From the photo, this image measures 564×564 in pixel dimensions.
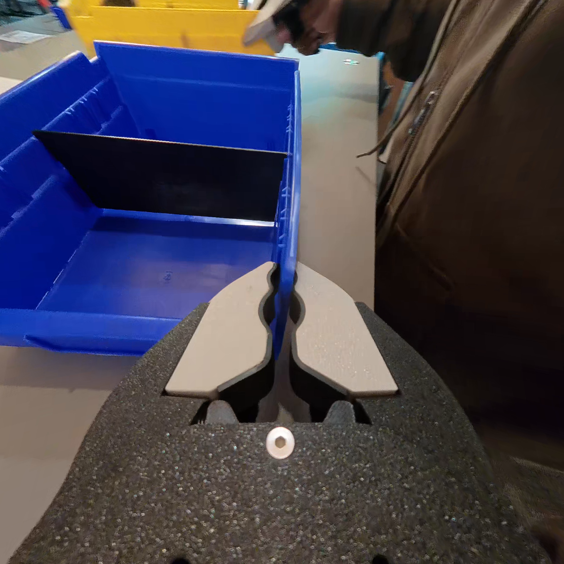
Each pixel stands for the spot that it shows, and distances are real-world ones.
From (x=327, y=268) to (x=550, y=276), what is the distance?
14.9cm

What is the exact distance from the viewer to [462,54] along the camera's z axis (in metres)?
0.180

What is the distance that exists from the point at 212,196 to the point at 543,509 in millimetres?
435

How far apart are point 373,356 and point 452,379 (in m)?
0.246

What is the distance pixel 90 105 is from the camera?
230 millimetres

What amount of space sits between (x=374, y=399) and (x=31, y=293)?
9.90 inches

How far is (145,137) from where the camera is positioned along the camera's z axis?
0.302 meters

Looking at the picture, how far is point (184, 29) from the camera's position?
1.117 feet

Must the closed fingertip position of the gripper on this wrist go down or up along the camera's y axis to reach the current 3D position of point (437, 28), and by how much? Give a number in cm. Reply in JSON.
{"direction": "up", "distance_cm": 33.4}

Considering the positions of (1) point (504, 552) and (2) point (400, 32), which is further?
(2) point (400, 32)

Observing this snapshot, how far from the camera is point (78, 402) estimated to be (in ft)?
0.513

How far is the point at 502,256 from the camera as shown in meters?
0.170

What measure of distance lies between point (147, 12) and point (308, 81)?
0.300 metres

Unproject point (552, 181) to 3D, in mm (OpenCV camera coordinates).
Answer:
(159, -59, 139)

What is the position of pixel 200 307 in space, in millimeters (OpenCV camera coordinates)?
(-32, 10, 93)

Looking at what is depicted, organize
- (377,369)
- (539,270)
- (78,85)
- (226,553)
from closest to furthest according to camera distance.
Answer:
(226,553) → (377,369) → (539,270) → (78,85)

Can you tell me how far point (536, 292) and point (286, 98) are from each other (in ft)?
0.959

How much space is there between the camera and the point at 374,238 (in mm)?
256

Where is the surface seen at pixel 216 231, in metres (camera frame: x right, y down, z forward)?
(-0.067, -0.052, 0.242)

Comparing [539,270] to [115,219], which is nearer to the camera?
[539,270]

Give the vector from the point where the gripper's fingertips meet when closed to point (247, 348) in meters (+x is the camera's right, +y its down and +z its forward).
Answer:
(-0.010, 0.031, -0.068)

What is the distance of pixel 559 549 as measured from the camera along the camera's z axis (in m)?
0.209

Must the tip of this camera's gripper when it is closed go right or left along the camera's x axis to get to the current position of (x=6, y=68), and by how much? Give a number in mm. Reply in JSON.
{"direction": "left", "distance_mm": 513}

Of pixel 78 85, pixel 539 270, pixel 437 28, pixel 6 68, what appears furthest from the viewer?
pixel 6 68

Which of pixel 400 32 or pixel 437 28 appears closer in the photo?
pixel 437 28

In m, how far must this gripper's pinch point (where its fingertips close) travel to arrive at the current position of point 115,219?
0.204

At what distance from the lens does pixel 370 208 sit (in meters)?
0.283
